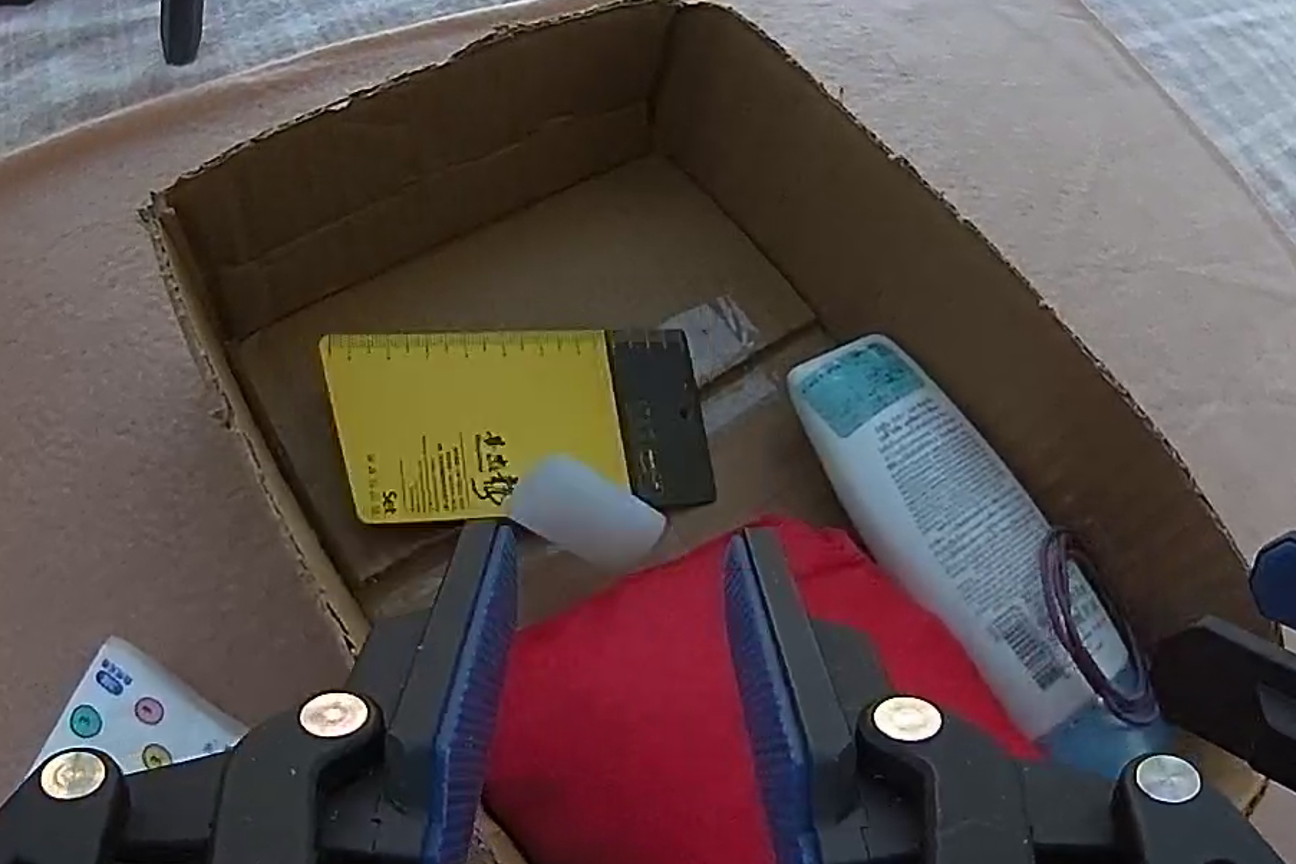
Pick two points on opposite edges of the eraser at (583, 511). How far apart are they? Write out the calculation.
Physical size ≈ 3.3 cm
Endpoints: (523, 477), (650, 551)
Size in the image = sqrt((650 - 523)^2 + (551 - 477)^2) = 147 px
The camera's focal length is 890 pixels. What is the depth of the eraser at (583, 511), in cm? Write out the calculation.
Depth = focal length * physical size / size in the image = 890 * 3.3 / 147 = 20.0 cm
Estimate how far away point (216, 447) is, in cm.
22.0
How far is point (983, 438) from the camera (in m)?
0.221
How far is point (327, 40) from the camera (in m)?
0.316
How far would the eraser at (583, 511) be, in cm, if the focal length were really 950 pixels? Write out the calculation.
Depth = focal length * physical size / size in the image = 950 * 3.3 / 147 = 21.3 cm
